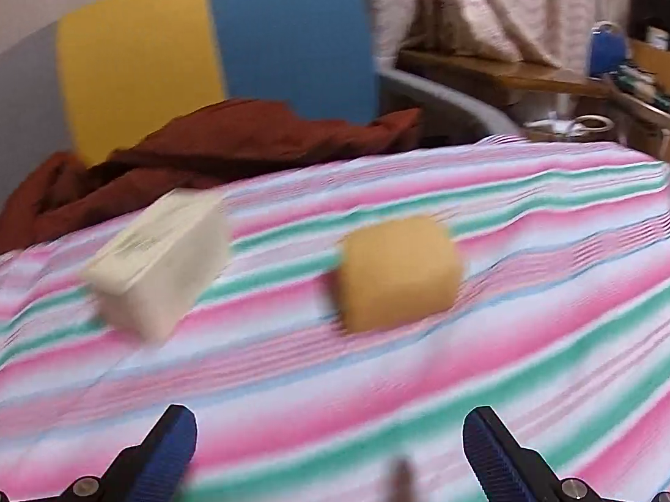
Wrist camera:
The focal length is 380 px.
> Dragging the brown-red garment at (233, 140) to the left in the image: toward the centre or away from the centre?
Away from the centre.
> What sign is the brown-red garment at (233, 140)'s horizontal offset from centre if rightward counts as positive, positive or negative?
Negative.
